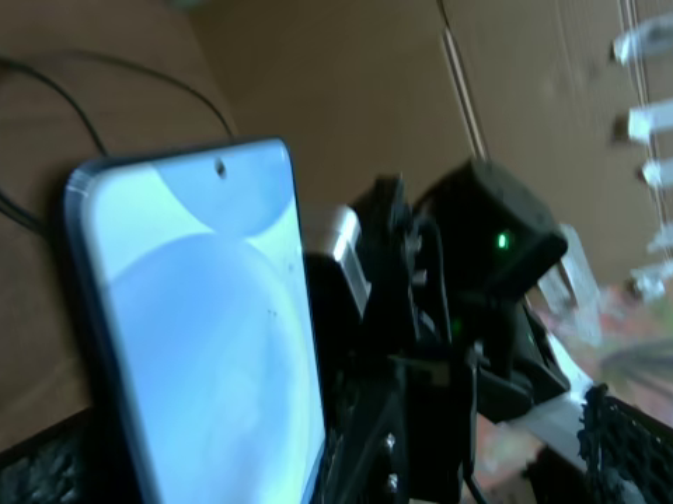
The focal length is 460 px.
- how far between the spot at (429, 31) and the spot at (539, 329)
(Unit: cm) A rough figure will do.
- about 70 centimetres
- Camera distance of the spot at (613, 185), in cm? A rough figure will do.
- about 87 centimetres
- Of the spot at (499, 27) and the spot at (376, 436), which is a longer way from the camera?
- the spot at (499, 27)
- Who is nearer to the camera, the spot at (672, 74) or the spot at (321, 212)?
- the spot at (321, 212)
